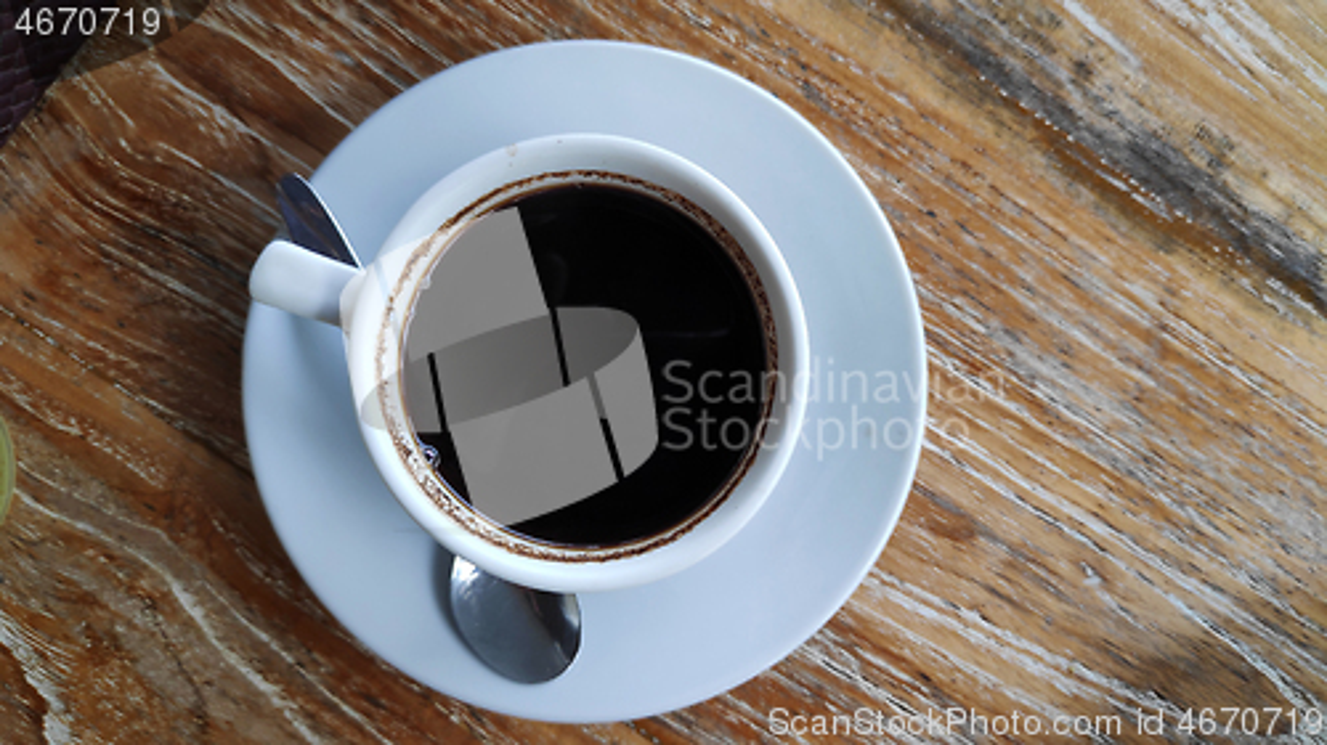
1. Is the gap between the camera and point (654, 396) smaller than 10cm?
No
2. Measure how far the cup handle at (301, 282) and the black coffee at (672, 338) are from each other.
7.8cm
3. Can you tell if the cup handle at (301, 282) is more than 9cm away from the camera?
Yes
